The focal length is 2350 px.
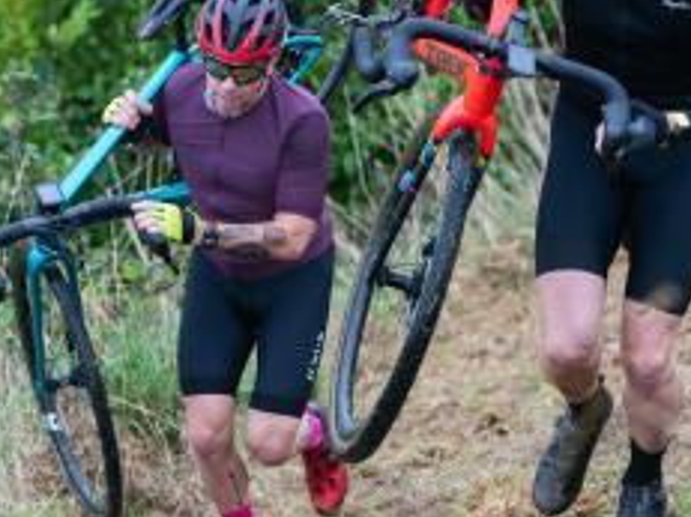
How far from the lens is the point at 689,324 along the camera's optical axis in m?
10.0

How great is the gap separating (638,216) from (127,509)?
2763 millimetres

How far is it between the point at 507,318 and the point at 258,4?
14.8 feet

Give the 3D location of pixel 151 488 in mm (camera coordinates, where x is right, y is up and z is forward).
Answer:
(-732, -866, 8905)

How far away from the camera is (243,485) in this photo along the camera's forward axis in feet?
25.9

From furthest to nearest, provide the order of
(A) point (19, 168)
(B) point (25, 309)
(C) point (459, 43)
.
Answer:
1. (A) point (19, 168)
2. (B) point (25, 309)
3. (C) point (459, 43)

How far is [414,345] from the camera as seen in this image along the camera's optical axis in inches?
259

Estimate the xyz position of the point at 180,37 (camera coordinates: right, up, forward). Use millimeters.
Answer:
(-558, 751, 7958)

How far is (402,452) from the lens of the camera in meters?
9.40

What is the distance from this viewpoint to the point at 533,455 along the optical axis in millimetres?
8700

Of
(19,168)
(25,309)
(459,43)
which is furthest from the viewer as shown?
(19,168)

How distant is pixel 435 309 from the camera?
6557 millimetres

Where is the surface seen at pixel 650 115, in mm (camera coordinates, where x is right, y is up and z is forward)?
(802, 377, 6144)

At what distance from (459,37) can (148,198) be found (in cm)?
149

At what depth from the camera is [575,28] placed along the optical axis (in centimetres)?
673

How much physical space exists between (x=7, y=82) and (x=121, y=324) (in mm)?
2690

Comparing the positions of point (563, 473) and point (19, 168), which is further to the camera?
point (19, 168)

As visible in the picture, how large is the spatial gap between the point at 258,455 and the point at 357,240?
482 cm

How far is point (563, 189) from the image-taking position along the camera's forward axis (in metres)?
6.74

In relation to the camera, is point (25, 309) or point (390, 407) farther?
point (25, 309)

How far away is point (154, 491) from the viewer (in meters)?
8.90

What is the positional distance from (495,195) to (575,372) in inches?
229

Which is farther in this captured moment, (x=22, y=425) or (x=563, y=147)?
(x=22, y=425)
